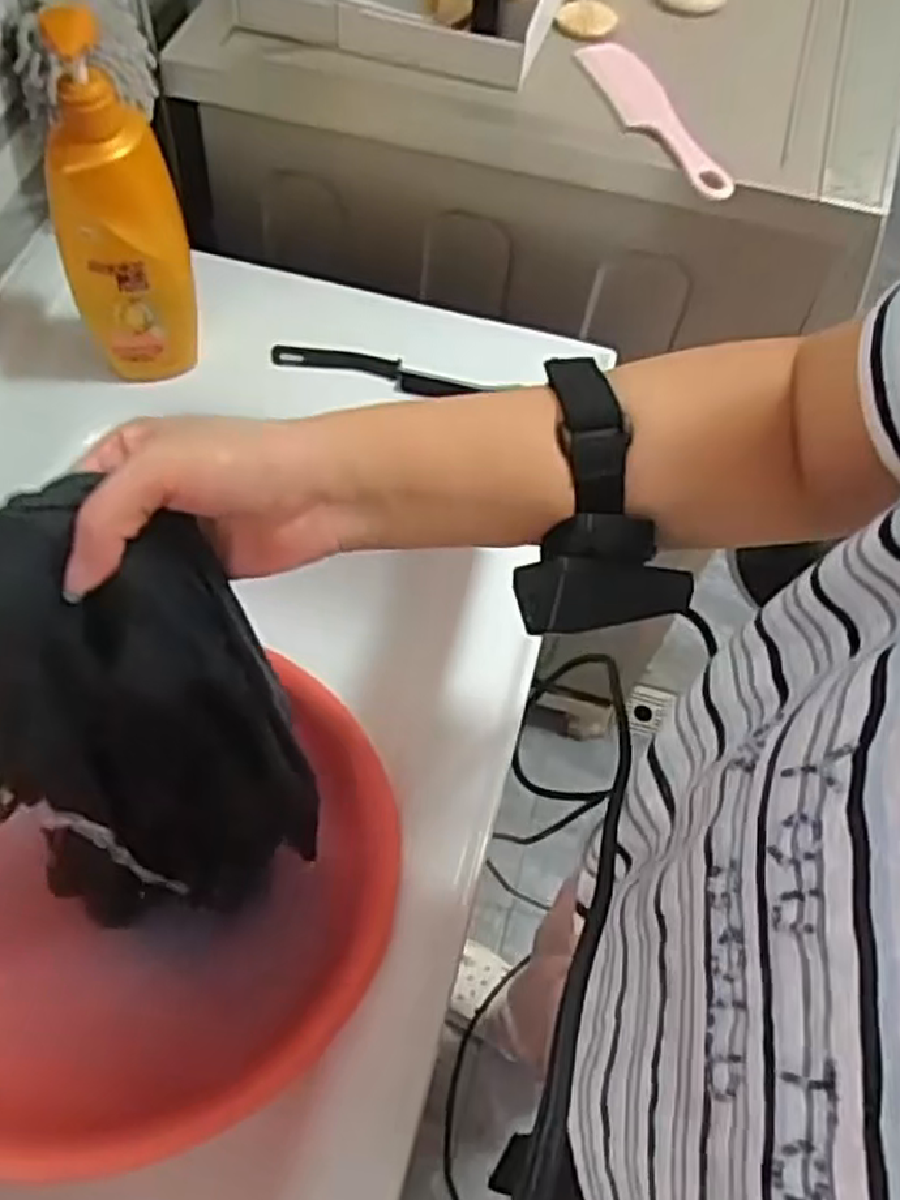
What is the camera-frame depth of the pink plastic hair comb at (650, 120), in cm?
73.9
